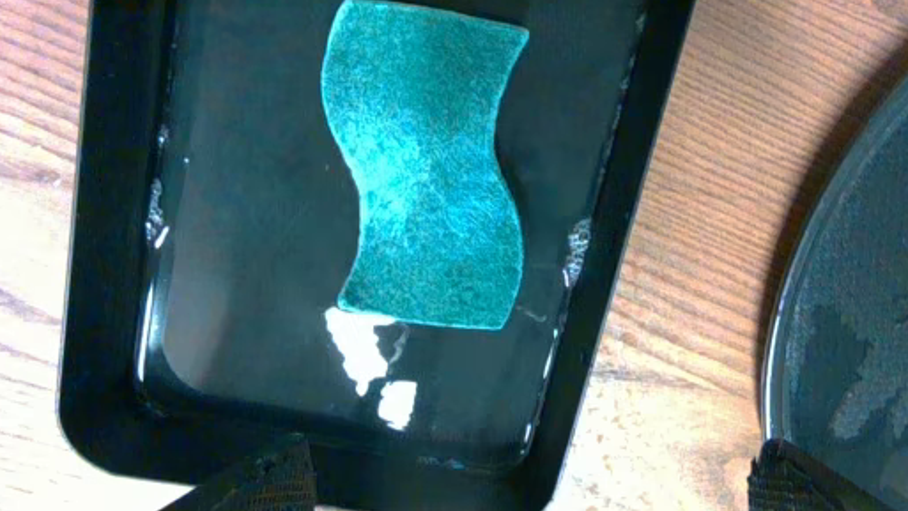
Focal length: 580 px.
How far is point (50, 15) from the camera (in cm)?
21.2
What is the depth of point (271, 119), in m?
0.224
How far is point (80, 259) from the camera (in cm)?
19.7
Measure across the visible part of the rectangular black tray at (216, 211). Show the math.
Real span ~ 19.1 cm
Edges: (77, 195), (624, 241)
Apparent span = sqrt((624 - 77)**2 + (241 - 195)**2) = 549 px
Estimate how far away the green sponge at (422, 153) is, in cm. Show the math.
Real span ~ 11.7 cm
Edges: (420, 321), (425, 9)
Apparent span = sqrt((425 - 420)**2 + (321 - 9)**2) = 312 px
Distance = focal length * real span / apparent span = 580 * 11.7 / 312 = 21.8 cm
